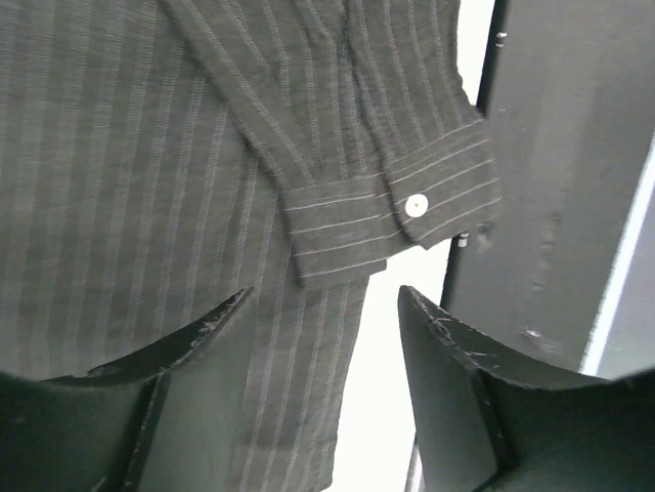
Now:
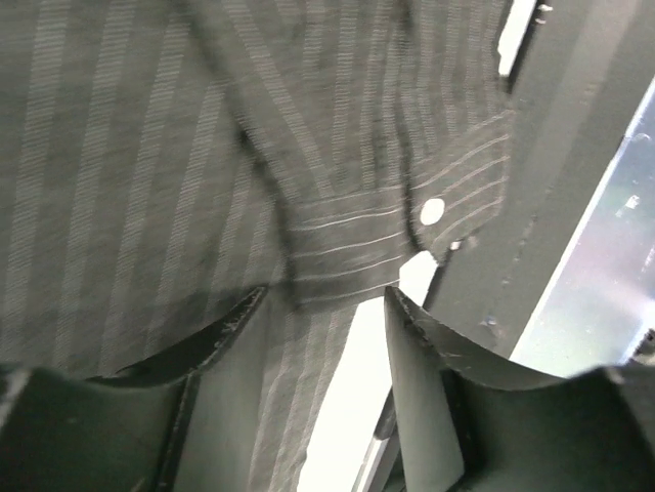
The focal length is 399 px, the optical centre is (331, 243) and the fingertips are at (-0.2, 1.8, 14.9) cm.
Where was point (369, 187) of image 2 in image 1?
[345, 177]
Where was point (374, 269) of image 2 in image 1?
[359, 246]
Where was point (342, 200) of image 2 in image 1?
[323, 186]
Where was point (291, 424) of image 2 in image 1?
[310, 389]
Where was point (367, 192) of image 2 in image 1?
[344, 180]
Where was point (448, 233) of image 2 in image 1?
[441, 228]
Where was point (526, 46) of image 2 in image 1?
[489, 66]
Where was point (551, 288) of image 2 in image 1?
[611, 303]
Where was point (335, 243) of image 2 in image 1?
[323, 222]
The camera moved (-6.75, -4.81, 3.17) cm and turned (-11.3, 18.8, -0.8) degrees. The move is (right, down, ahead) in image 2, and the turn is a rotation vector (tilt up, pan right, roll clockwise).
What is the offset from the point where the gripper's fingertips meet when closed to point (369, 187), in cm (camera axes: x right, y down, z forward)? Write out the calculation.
In image 1: (345, 177)
Lens distortion: small
Without the rotation = (345, 177) rotated by (11.3, -18.8, 0.8) degrees = (209, 86)
Parallax in x = 209 - 369 = -160 px
Pixels from centre = 209 - 331 = -122 px
Depth = (focal length * move right - pixels from centre * move ahead) / parallax = (399 * (-6.75) - (-122) * 3.17) / (-160) = (-2693.25 - (-386.74)) / (-160) = -2306.51 / (-160) = 14.4 cm
Right of the camera = (x - centre x) * depth / focal length = (369 - 331) * 14.4 / 399 = 1.4 cm
Down from the camera = (y - centre y) * depth / focal length = (187 - 243) * 14.4 / 399 = -2.0 cm
From the fingertips = (right, down, depth) - fingertips = (1.4, -2.0, 14.4) - (-0.2, 1.8, 14.9) = (1.6, -3.8, -0.5) cm
Would the fingertips close on that exact spot? no
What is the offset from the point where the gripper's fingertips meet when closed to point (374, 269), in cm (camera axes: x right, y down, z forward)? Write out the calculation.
In image 1: (359, 246)
Lens distortion: small
Without the rotation = (359, 246) rotated by (11.3, -18.8, 0.8) degrees = (225, 164)
Parallax in x = 225 - 374 = -149 px
Pixels from centre = 225 - 331 = -106 px
Depth = (focal length * move right - pixels from centre * move ahead) / parallax = (399 * (-6.75) - (-106) * 3.17) / (-149) = (-2693.25 - (-336.02)) / (-149) = -2357.23 / (-149) = 15.8 cm
Right of the camera = (x - centre x) * depth / focal length = (374 - 331) * 15.8 / 399 = 1.7 cm
Down from the camera = (y - centre y) * depth / focal length = (269 - 243) * 15.8 / 399 = 1.0 cm
From the fingertips = (right, down, depth) - fingertips = (1.7, 1.0, 15.8) - (-0.2, 1.8, 14.9) = (1.9, -0.8, 0.9) cm
Would the fingertips close on that exact spot? maybe
